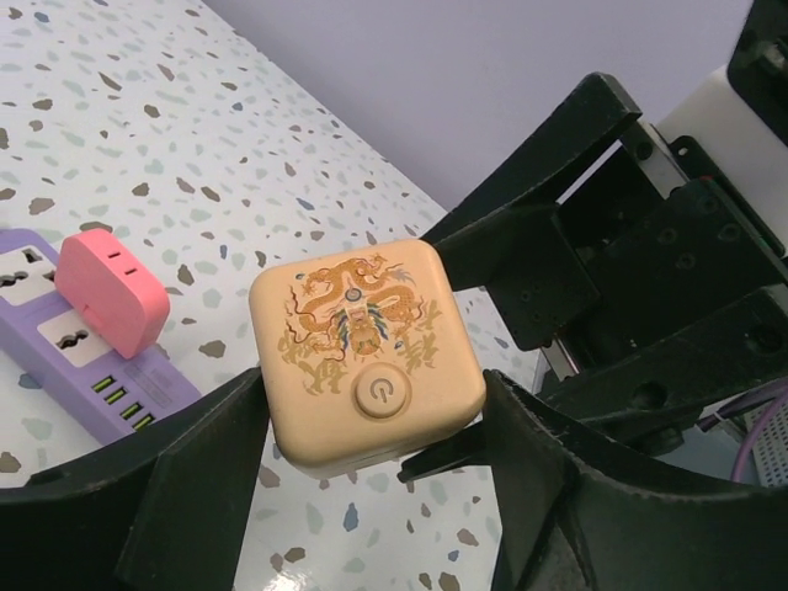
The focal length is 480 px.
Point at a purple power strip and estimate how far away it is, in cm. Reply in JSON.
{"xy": [116, 394], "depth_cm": 26.9}
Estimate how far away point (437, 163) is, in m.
0.693
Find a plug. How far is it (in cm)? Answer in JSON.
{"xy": [102, 280], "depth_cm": 25.2}
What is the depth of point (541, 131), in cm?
16.5
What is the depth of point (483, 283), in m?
0.220
